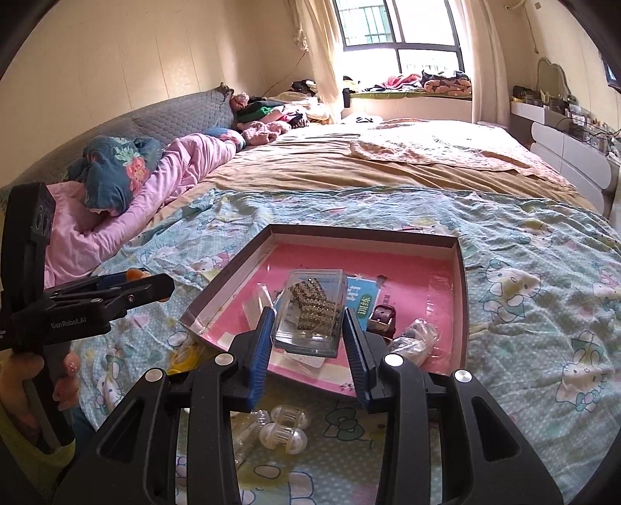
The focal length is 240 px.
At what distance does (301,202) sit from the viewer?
0.551m

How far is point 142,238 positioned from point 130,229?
0.282ft

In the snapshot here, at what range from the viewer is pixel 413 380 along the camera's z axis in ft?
0.215

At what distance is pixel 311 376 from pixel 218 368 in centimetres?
16.3

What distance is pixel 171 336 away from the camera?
0.283 metres

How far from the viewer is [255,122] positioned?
1.628m

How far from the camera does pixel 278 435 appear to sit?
0.142 meters

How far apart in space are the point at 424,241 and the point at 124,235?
0.784m

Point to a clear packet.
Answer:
[417, 336]

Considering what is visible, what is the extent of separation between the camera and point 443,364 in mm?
186

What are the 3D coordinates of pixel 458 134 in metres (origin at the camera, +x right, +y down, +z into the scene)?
(0.726, -0.584, 0.876)

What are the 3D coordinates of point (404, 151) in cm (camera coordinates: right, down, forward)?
(31.5, -34.2, 68.5)

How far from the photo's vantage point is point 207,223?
58.1cm

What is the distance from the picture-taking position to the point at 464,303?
7.92 inches

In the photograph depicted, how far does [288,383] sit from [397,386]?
160 mm

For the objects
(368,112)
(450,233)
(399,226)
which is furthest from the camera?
(368,112)

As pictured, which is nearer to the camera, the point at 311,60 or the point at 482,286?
the point at 482,286

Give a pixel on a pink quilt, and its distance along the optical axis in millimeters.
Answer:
(155,194), 729 millimeters

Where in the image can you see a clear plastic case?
(310, 310)

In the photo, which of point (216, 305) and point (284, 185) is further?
point (284, 185)
